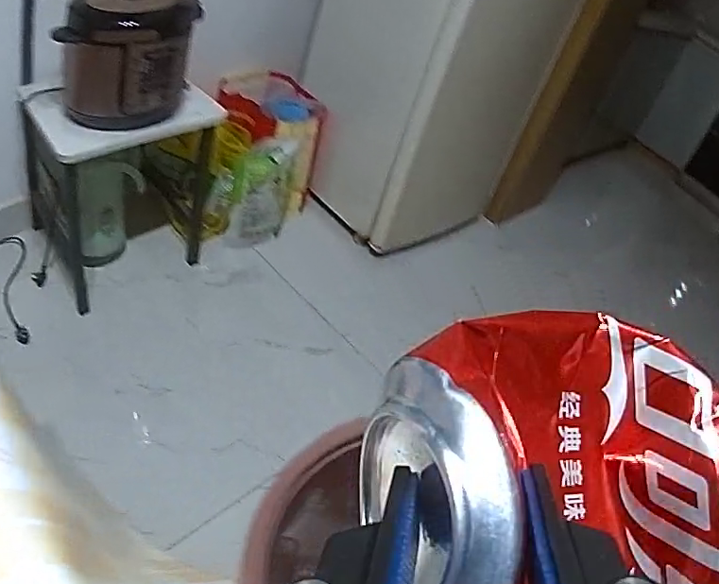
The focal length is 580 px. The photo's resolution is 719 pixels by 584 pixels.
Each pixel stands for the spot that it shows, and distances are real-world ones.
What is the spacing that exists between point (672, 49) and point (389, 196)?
1828 mm

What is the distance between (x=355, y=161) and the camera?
1.58m

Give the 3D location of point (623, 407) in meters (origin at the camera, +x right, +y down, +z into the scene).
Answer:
(0.054, 0.024, 0.110)

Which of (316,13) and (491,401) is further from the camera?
(316,13)

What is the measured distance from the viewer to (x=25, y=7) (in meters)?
1.05

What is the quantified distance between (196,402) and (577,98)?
1.43 m

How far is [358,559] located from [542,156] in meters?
1.89

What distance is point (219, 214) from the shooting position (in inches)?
58.59

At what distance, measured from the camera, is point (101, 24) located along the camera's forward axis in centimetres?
91.3

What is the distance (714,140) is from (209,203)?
96.31 inches

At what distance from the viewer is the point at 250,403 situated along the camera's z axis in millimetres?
1221

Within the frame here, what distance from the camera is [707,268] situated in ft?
7.13

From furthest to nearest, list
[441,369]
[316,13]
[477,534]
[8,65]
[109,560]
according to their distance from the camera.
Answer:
[316,13]
[8,65]
[109,560]
[441,369]
[477,534]

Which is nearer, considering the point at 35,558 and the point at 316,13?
the point at 35,558

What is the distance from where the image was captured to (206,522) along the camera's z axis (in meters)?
1.00

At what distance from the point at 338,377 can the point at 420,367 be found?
1.22 metres

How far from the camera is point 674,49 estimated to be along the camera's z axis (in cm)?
231.7

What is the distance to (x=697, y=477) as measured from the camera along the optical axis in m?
0.10

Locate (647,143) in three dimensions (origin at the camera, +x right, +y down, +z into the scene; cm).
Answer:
(149.7, -82.9, 276.8)

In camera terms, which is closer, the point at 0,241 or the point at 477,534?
the point at 477,534

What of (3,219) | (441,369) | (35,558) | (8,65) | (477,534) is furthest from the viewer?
(3,219)

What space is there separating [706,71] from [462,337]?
300.9cm

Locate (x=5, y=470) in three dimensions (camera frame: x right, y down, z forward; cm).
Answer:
(-18.7, 8.4, 25.0)
